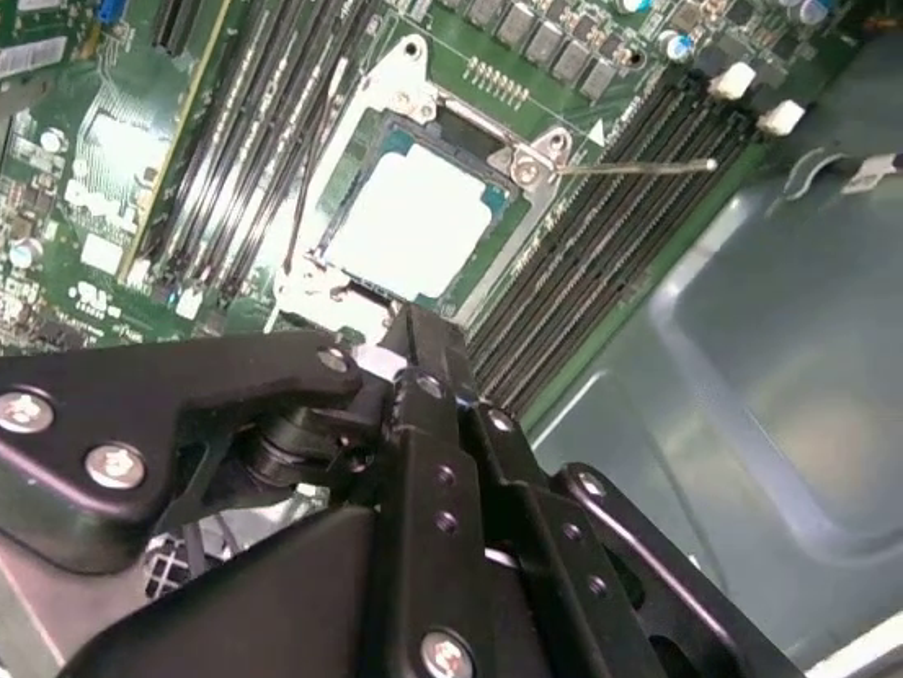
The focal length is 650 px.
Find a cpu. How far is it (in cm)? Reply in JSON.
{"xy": [423, 218], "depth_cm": 22.3}
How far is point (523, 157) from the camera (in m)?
0.214
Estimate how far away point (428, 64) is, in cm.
20.3
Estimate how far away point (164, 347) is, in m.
0.092
